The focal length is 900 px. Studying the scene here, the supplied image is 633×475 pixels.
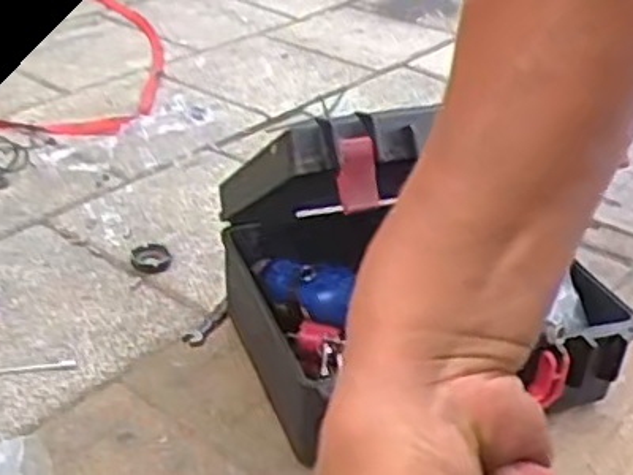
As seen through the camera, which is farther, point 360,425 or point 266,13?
point 266,13

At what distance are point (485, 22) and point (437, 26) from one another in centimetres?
118.7

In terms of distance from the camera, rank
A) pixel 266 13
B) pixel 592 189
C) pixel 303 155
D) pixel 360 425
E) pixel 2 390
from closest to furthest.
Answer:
pixel 360 425
pixel 592 189
pixel 303 155
pixel 2 390
pixel 266 13

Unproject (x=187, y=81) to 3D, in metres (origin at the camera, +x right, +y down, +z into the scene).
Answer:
(-0.167, -0.202, 1.160)

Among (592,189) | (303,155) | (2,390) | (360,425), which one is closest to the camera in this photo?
(360,425)

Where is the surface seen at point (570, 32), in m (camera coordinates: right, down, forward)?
(0.088, -0.071, 0.315)

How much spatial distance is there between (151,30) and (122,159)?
0.42 meters

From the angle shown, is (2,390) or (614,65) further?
(2,390)

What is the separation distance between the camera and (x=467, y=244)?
325 millimetres

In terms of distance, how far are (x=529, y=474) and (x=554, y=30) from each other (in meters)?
0.16

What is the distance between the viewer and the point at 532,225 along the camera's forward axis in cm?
32.7

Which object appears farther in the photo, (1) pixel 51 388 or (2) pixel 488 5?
(1) pixel 51 388

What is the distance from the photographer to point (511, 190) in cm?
32.6

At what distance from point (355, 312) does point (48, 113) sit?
33.07 inches

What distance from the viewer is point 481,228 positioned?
326mm

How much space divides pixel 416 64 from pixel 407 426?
108.4cm

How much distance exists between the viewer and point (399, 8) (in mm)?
1510

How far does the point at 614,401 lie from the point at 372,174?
1.049 ft

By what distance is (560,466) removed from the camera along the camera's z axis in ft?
2.21

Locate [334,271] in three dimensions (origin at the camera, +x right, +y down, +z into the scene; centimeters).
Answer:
(1.4, 2.7, 70.1)

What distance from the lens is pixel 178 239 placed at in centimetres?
86.9

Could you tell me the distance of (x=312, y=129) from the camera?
550mm

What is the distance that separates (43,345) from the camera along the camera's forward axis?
732mm
